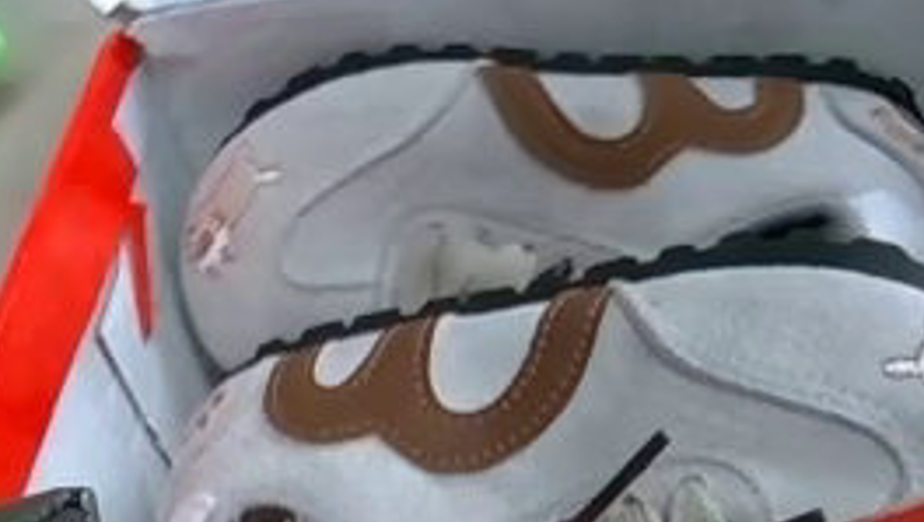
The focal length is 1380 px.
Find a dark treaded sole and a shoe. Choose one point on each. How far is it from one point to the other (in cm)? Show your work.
Dark treaded sole: at (813, 68), depth ≈ 25.7 cm
Shoe: at (400, 187), depth ≈ 26.3 cm
Gap in the image plane ≈ 8.0 cm
Depth gap = 26.3 - 25.7 = 0.6 cm
Straight-line distance = √(gap in the image plane² + depth gap²) = √(8.0² + 0.6²) = 8.0 cm
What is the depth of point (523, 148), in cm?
25.6
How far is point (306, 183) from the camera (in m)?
0.270
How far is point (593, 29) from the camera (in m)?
0.270
